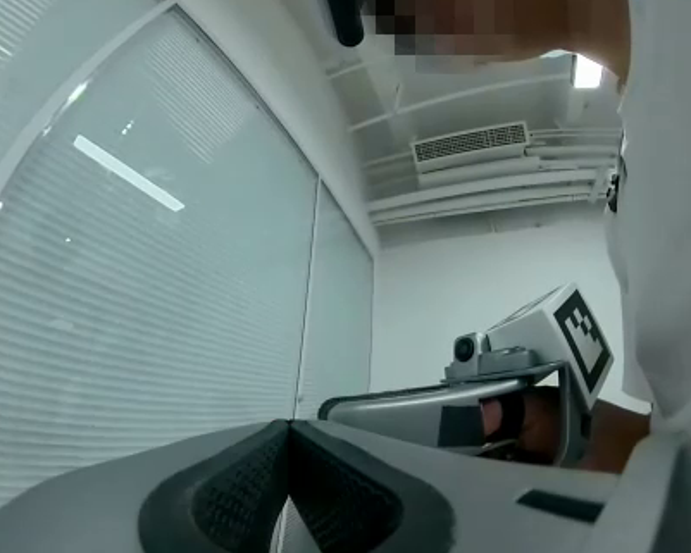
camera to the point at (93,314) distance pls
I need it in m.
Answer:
0.362
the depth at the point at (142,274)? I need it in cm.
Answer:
47.7
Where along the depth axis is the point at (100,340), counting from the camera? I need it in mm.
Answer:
367
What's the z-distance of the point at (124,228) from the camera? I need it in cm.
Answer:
44.5
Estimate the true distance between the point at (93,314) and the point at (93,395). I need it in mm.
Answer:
170
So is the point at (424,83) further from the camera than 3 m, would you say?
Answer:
No
